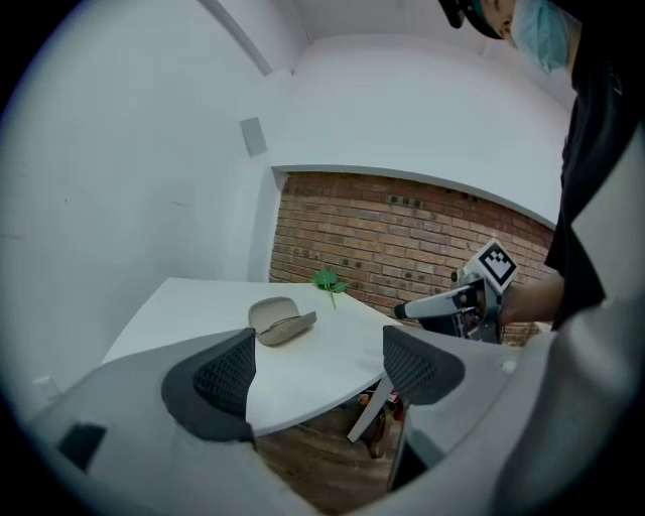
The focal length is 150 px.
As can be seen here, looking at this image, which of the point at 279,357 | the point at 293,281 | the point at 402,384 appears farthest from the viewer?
the point at 293,281

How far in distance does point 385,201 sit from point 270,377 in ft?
3.043

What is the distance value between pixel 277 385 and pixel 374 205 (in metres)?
0.902

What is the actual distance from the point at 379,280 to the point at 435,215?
507 millimetres

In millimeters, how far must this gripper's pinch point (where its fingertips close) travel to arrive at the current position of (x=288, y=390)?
206

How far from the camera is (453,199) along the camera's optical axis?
0.700m

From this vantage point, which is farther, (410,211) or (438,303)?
(410,211)

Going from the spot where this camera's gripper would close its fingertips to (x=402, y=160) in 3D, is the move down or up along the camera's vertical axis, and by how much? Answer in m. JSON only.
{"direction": "up", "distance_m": 0.538}

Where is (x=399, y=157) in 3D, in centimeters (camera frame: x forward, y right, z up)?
(64.6, 39.5, 50.2)

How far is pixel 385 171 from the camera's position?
0.712 meters

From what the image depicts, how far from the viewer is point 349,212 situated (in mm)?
880

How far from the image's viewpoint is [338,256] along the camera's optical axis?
0.905 meters

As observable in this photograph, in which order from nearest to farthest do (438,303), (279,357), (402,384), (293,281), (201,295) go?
(402,384) → (438,303) → (279,357) → (201,295) → (293,281)

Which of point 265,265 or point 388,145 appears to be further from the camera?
point 265,265

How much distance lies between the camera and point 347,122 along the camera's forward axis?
2.303 feet

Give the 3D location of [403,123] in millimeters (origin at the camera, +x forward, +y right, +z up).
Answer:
(616, 448, 730)

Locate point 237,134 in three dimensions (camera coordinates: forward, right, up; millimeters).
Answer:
(681, -498, 715)

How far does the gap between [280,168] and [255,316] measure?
2.968 feet

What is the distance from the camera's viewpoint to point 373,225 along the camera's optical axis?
0.843 m

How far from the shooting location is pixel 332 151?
2.427 ft

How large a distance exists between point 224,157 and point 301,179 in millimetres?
499

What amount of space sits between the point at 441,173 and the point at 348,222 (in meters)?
0.575

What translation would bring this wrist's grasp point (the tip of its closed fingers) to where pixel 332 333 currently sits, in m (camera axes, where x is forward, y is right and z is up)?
(0.295, 0.020, -0.167)

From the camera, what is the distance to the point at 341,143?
0.722 metres

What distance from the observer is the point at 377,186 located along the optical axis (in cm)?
82.8

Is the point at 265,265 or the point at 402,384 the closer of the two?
the point at 402,384

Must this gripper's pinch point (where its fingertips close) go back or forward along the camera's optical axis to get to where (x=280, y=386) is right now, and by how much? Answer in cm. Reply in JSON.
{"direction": "forward", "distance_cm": 9.7}
